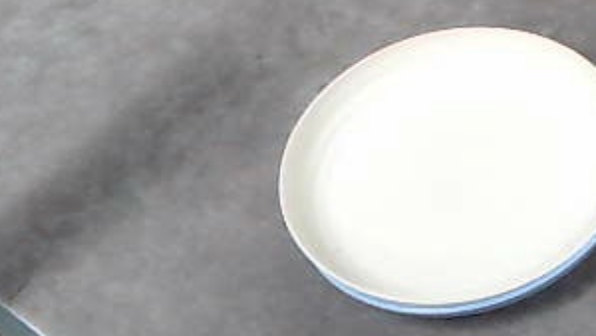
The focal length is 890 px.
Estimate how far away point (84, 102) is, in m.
0.698
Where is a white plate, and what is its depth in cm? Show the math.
Location: (455, 166)
Opposite edges: (339, 288), (575, 52)
Size in pixels = sqrt((575 - 339)**2 + (288 - 52)**2) = 334 px
Real size ~ 19.6 cm
Distance = focal length * real size / size in pixels = 890 * 19.6 / 334 = 52.2 cm
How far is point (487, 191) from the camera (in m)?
0.509
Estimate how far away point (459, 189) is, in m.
0.517
